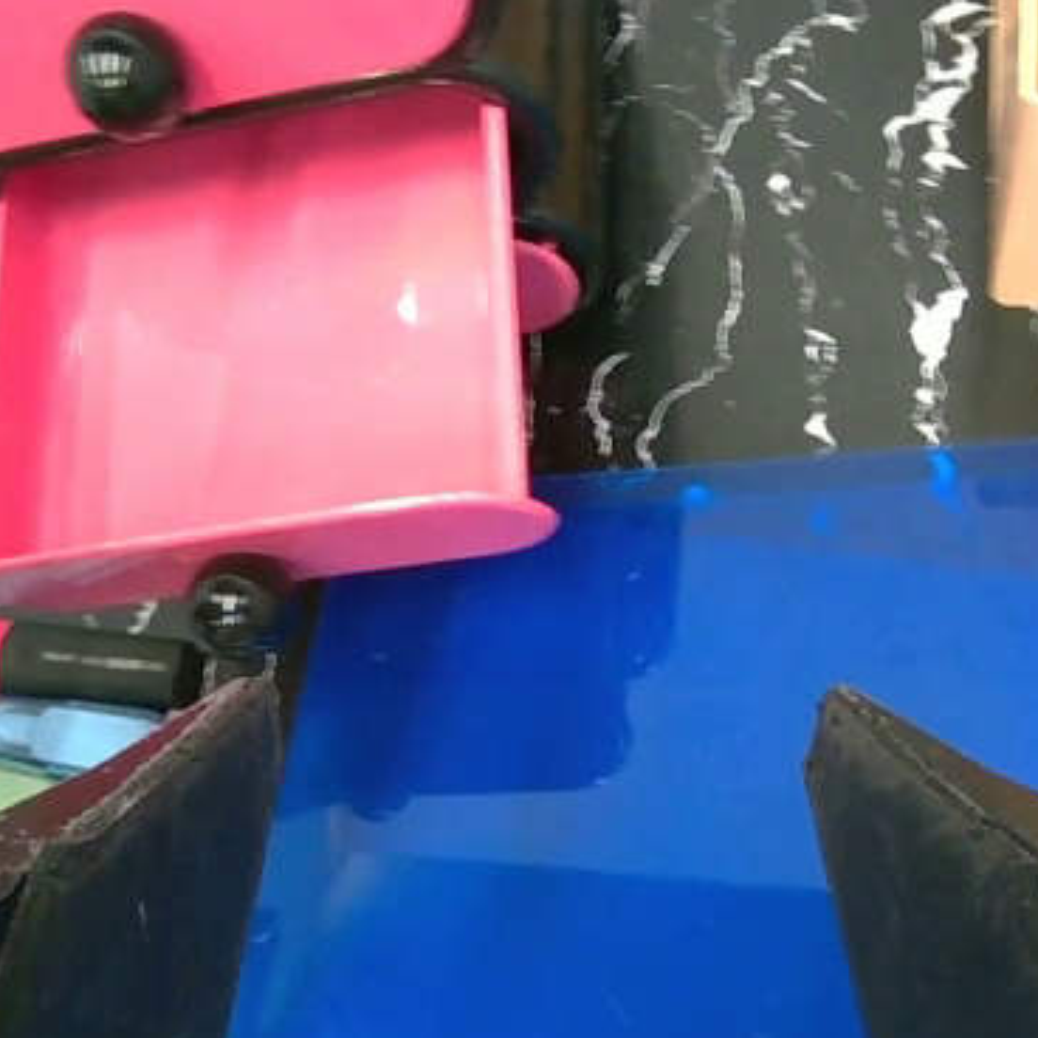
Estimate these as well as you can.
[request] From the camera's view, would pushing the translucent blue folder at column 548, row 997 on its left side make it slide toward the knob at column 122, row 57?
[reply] no
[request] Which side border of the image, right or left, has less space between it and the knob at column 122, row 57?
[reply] left
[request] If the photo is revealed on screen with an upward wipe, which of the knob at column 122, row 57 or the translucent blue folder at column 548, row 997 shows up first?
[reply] the translucent blue folder
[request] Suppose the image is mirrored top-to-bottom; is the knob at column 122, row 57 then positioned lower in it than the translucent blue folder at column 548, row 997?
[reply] yes
